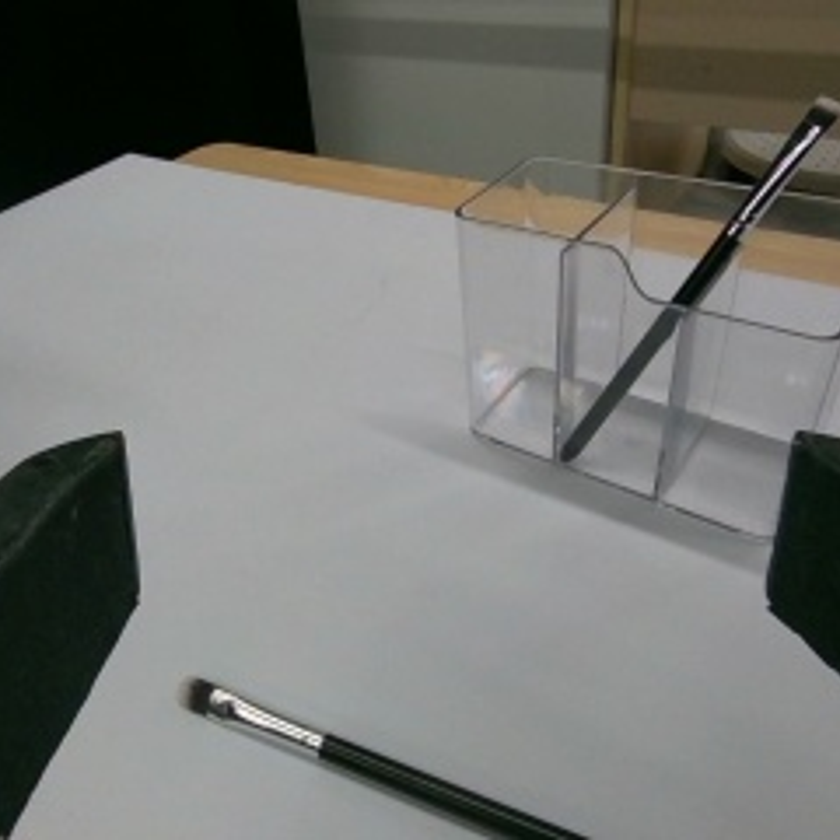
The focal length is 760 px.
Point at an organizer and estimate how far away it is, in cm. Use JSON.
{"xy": [582, 236], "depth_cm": 25.5}
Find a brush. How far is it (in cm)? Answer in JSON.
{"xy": [211, 701], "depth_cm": 23.9}
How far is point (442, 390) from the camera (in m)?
0.35
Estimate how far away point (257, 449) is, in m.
0.34
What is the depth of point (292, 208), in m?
0.55
